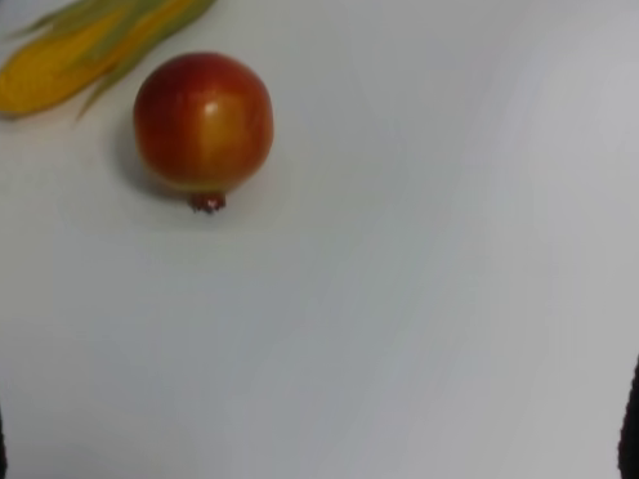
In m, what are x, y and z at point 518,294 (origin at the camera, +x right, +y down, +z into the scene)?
(0.106, 0.029, 0.418)

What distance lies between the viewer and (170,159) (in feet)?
1.304

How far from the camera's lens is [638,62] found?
51.3 cm

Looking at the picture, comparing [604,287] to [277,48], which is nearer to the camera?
[604,287]

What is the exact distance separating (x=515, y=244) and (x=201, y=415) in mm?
194

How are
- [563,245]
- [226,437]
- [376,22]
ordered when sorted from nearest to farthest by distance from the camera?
[226,437] < [563,245] < [376,22]

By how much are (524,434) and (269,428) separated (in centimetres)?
12.1

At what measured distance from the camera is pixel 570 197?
0.453m

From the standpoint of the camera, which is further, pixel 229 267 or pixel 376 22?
pixel 376 22

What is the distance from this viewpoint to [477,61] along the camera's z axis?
1.666ft

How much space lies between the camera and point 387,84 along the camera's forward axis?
49.3cm

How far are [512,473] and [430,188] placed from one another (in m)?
0.163

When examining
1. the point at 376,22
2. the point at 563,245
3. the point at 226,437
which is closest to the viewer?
the point at 226,437

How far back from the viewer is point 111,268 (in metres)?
0.413

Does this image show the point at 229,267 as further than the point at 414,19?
No

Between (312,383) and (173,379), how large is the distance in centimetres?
6.9

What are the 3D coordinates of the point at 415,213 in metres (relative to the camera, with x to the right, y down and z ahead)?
(0.054, -0.015, 0.442)

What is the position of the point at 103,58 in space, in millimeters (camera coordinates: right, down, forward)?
(-128, -108, 458)

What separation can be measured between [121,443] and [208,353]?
2.30 inches

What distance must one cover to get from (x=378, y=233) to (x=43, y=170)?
7.68 inches

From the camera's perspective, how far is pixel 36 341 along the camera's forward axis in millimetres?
390

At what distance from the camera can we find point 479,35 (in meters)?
0.520

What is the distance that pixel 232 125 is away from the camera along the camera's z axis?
1.293 ft
